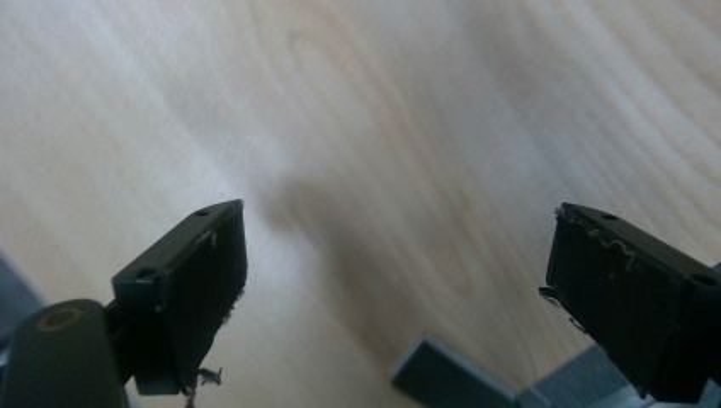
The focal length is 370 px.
> how far the spot at (340, 164) from the spot at (143, 89)
Answer in inches.
2.7 inches
> How far is the spot at (143, 89) from me, looking through this camera? Answer in inches.
4.7 inches
> How far is the spot at (340, 164) from me, looking through this camera? Answer in inches.
4.9 inches
> Looking at this photo, what's the depth of the spot at (43, 31)? Answer in inches.
4.6 inches
> From the camera, how far is the spot at (636, 96)? Answer in inches.
4.8 inches
